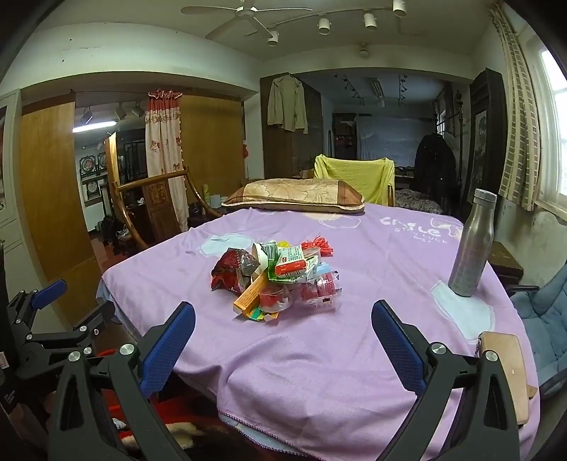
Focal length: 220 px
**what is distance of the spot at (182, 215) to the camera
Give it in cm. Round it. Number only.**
206

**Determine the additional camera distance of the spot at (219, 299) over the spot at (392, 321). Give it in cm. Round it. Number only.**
28

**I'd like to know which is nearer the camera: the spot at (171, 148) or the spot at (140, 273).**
spot at (140, 273)

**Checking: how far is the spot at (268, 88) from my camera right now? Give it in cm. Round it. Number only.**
230

